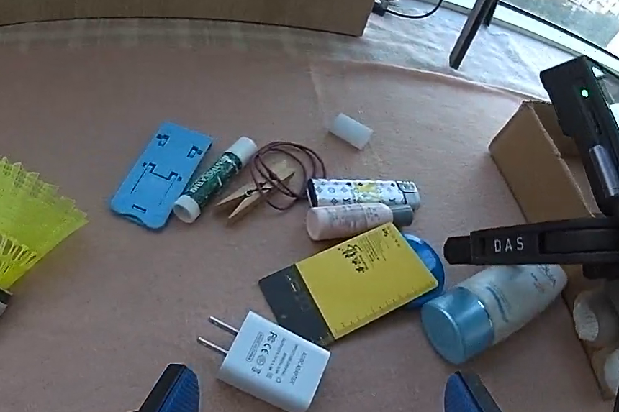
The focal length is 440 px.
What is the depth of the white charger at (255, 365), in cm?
21.7
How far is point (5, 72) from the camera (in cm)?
26.4
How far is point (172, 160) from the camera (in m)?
0.264
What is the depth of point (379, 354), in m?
0.253
